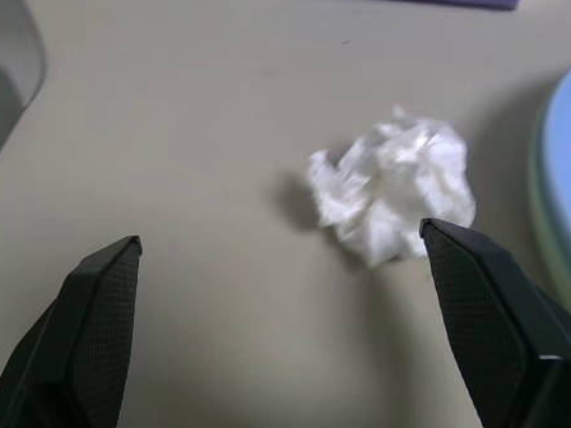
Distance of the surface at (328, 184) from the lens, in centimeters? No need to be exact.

It's 15cm away.

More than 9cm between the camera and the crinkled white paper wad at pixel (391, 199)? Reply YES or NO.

YES

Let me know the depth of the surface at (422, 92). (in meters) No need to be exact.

The depth is 0.20m.

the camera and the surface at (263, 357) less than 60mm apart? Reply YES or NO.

NO

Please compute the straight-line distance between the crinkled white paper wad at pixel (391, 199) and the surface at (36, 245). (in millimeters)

They're about 105mm apart.

